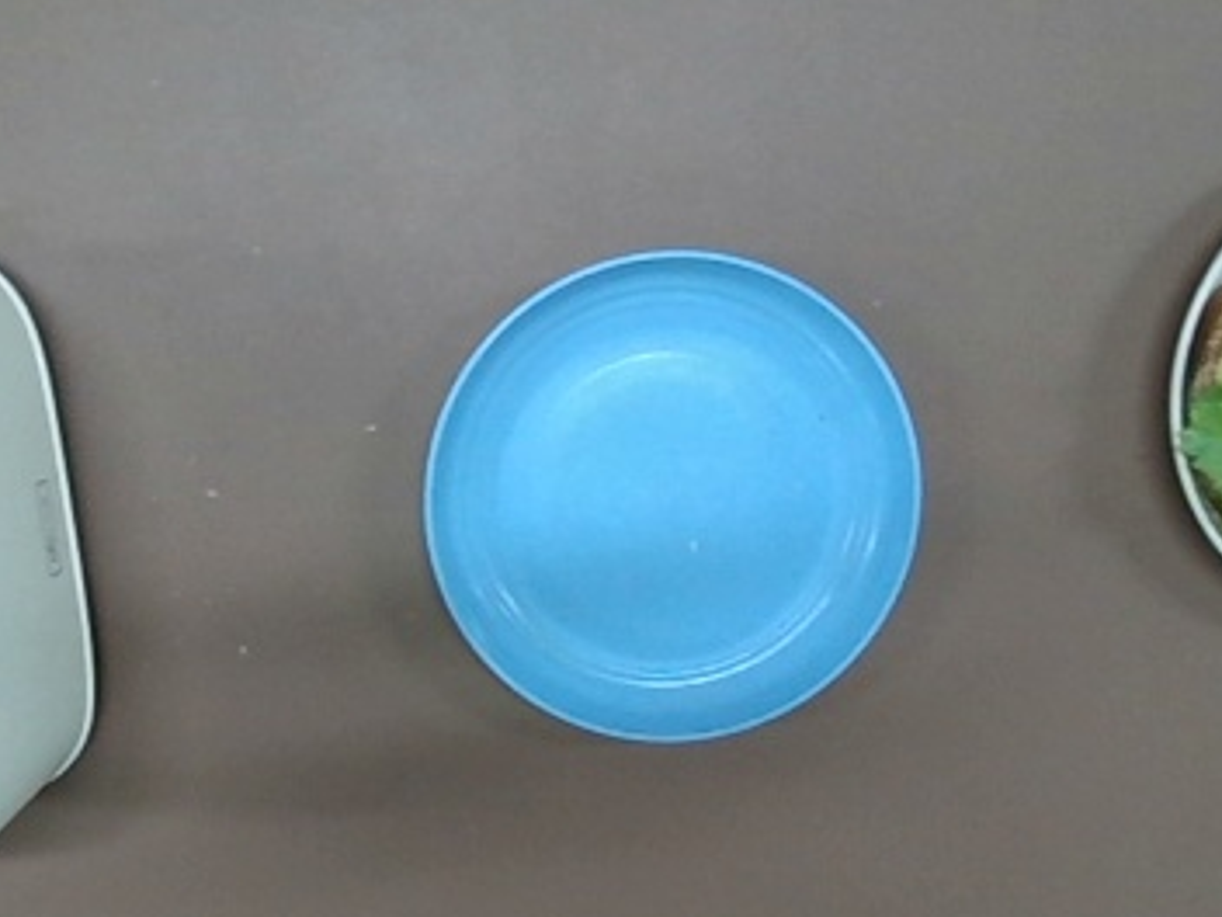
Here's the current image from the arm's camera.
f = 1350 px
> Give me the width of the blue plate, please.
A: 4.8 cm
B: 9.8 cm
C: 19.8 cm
C
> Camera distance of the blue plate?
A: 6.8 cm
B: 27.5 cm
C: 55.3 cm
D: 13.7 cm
C
